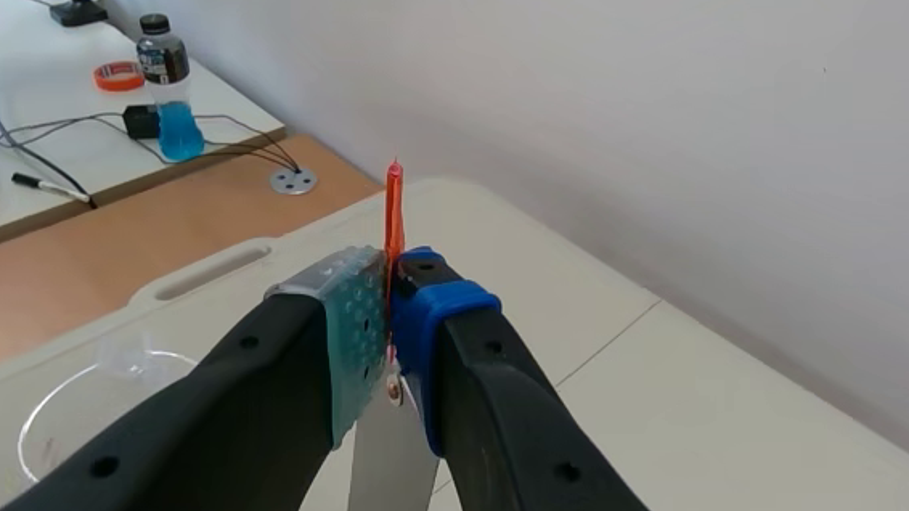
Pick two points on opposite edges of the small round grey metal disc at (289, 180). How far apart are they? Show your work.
Real size: about 7.5 cm
Opposite edges: (270, 180), (317, 180)
Size in the image = 317 - 270 = 47 px
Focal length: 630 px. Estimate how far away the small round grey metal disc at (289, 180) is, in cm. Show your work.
Distance from the camera = focal length * real size / size in the image = 630 * 7.5 / 47 = 100.5 cm
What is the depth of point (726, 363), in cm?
49.8
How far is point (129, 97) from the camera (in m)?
1.17
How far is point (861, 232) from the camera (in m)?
0.54
